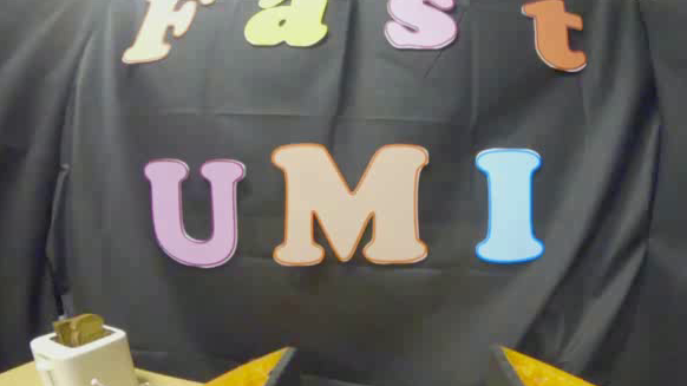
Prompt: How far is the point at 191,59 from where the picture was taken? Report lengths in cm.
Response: About 98.0 cm

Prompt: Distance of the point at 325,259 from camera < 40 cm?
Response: No

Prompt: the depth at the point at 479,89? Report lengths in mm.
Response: About 857 mm

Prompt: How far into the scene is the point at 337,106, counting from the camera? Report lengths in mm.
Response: About 899 mm

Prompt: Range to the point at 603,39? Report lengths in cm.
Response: About 80.1 cm

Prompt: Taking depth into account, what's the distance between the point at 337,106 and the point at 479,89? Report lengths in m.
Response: About 0.344 m

